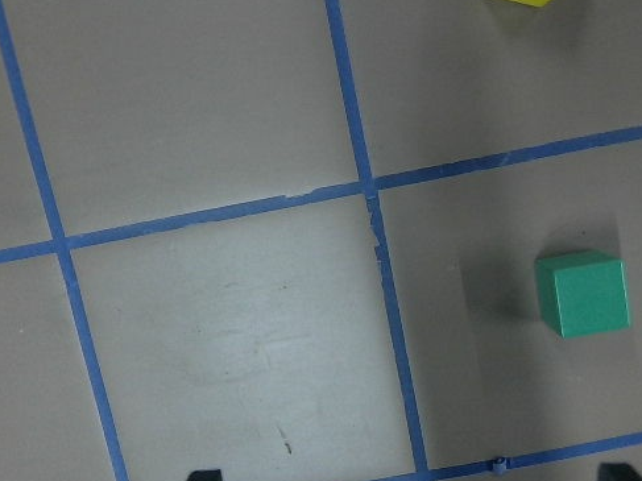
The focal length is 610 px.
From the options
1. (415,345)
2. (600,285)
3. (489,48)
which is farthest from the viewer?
(415,345)

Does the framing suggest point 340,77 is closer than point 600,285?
No

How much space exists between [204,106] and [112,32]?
83 millimetres

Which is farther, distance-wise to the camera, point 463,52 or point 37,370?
point 37,370

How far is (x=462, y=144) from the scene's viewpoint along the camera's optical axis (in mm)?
447

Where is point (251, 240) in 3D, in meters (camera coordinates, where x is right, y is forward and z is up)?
(-0.053, 0.468, 0.000)

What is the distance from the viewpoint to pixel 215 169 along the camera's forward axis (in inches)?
18.21

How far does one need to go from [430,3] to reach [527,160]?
133mm

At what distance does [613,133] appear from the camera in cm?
43.9

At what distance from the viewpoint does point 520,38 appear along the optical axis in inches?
17.13

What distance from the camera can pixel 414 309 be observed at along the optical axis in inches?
18.34

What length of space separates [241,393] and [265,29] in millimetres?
276

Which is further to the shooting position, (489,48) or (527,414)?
(527,414)

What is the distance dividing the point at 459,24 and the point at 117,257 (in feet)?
1.01

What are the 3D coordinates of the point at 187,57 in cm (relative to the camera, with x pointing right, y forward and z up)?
(-9.6, 45.3, 13.3)

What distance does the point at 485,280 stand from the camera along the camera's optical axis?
0.46m

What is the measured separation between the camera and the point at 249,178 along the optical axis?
462 mm

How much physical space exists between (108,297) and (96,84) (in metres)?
0.16

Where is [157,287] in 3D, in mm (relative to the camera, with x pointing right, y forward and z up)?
(-125, 478, -37)

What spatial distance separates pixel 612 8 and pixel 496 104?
0.10 metres

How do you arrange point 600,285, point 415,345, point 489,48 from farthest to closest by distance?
point 415,345, point 489,48, point 600,285

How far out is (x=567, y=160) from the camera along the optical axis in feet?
1.45

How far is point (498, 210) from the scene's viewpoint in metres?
0.45
